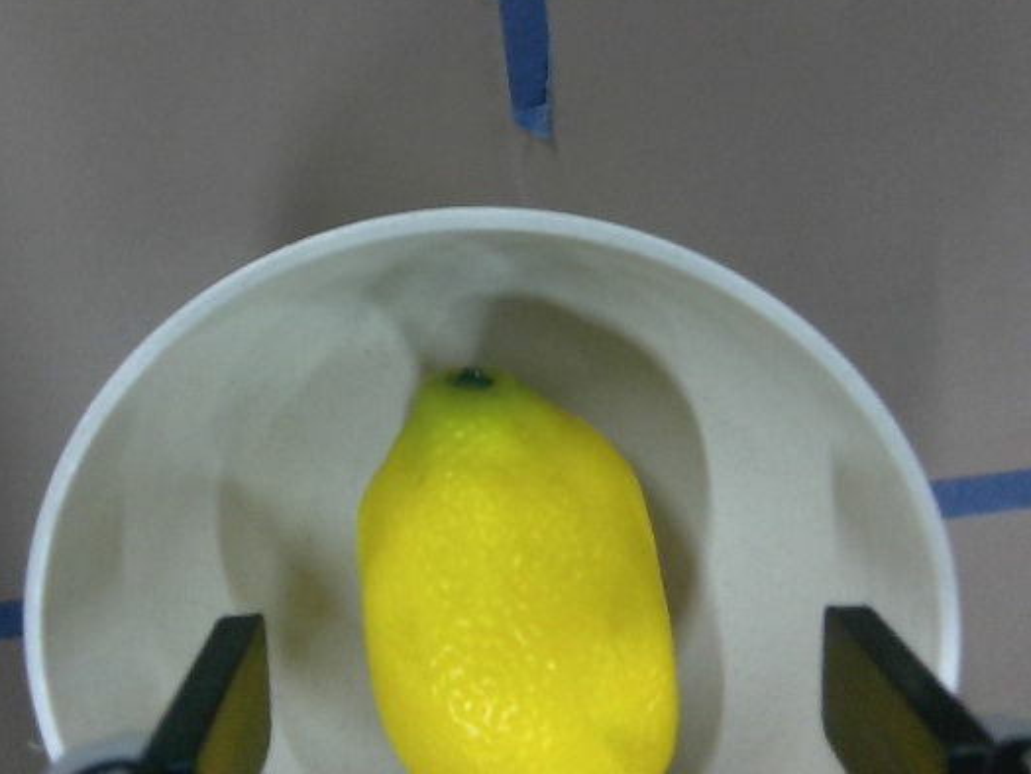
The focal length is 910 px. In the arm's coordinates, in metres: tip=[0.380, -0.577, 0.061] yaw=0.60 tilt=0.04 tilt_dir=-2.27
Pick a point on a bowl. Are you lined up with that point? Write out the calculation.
Bowl: pixel (213, 474)
Spot straight below the gripper: (539, 633)
Error right in the picture ≈ -0.068 m
Error up in the picture ≈ 0.019 m
Picture right, in the arm's axes = (cos(yaw), sin(yaw)) = (cos(0.60), sin(0.60)) = (0.825, 0.565)
Picture up, in the arm's axes = (-sin(yaw), cos(yaw)) = (-0.565, 0.825)
Move = error right × picture right + error up × picture up = -0.068 × (0.825, 0.565) + 0.019 × (-0.565, 0.825) = (-0.067, -0.023) m
New position = tip + move = (0.380, -0.577) + (-0.067, -0.023) = (0.313, -0.600) m
Length of the move = √((-0.067)² + (-0.023)²) = 0.071 m
Lined up (within 0.02 m)? 0.071 ≥ 0.02, so no
